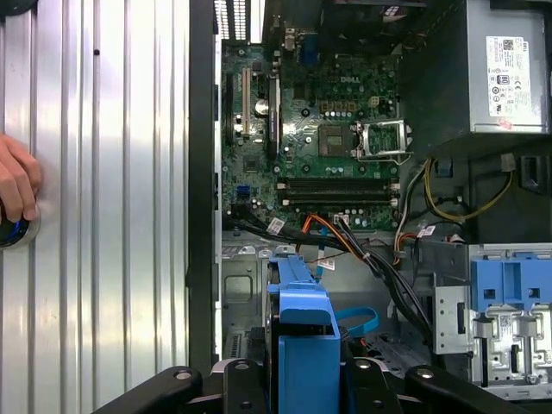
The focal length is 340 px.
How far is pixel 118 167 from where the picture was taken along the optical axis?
0.450 metres

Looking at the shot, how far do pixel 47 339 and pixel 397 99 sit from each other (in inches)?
22.05

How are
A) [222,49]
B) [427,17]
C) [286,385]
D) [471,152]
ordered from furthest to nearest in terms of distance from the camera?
[222,49] → [471,152] → [427,17] → [286,385]

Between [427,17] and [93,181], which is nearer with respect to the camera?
[427,17]

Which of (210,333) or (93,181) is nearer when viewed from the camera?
(210,333)

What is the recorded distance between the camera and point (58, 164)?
1.459 feet

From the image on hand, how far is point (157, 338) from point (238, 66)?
373 mm

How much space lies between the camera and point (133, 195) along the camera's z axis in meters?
0.449

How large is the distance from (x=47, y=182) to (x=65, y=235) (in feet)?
0.242

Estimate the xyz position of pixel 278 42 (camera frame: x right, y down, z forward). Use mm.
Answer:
(5, -216, 434)

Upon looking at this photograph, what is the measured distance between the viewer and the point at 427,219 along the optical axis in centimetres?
46.4

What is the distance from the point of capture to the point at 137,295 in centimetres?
44.5

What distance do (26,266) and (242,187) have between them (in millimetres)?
297

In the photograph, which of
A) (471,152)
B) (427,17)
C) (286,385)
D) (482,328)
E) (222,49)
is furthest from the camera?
(222,49)

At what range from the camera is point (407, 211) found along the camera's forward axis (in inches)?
17.86

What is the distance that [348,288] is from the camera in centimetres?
46.6

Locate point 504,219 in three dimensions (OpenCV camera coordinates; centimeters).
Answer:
(27.0, 0.9, 39.8)

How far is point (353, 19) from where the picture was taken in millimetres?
339

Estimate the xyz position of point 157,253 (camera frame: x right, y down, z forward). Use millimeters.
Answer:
(-155, 54, 452)

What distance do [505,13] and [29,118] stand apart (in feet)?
1.844

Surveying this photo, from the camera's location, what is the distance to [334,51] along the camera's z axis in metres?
0.402

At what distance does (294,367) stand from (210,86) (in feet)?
0.794
